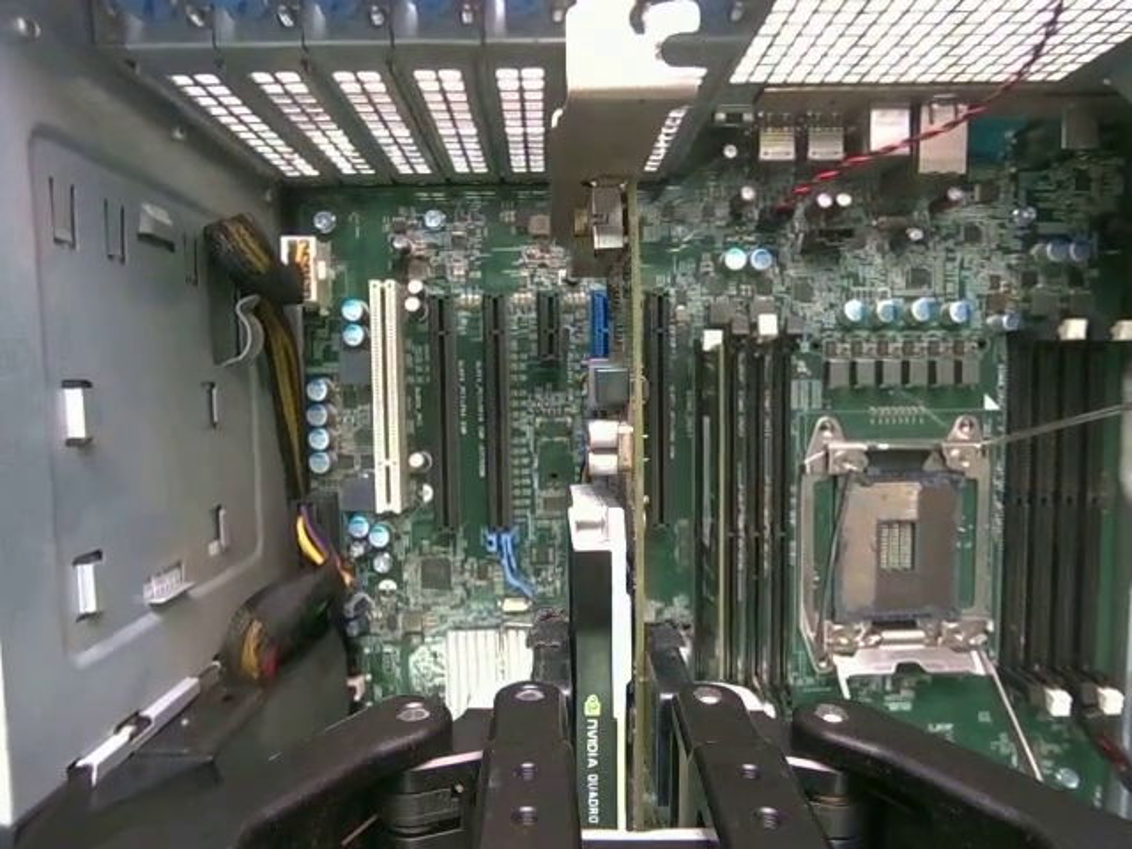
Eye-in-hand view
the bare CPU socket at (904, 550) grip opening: 8 cm
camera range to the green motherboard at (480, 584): 27 cm
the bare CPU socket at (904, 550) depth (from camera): 28 cm
